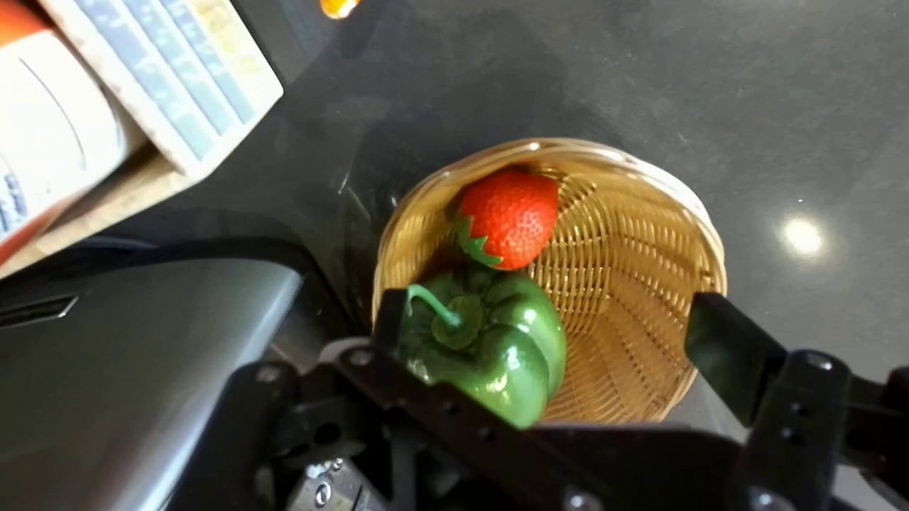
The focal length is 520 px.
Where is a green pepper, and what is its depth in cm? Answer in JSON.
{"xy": [507, 347], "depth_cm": 22.3}
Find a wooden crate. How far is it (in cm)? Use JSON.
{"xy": [178, 64], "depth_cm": 18.4}
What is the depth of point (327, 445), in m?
0.114
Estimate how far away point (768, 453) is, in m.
0.079
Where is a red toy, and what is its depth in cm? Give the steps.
Location: (515, 217)
Endpoints: (474, 236), (557, 195)
Span in the image = sqrt((557 - 474)**2 + (236 - 195)**2) = 93 px
Physical span ~ 4.3 cm
Distance = focal length * physical span / span in the image = 520 * 4.3 / 93 = 24.0 cm
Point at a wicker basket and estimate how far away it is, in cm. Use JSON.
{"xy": [633, 334], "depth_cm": 28.2}
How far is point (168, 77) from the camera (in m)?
0.179
